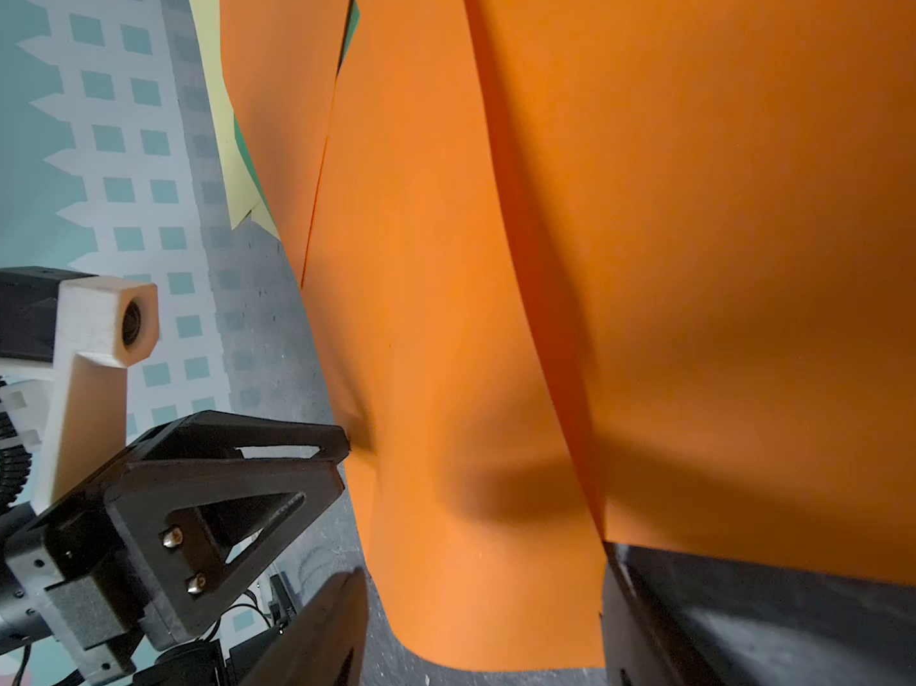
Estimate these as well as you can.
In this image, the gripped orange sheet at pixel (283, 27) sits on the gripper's left.
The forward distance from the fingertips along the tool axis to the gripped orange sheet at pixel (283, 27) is 18 centimetres.
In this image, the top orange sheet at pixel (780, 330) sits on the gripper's right.
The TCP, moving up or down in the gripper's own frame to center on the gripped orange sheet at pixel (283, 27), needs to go 13 centimetres up.
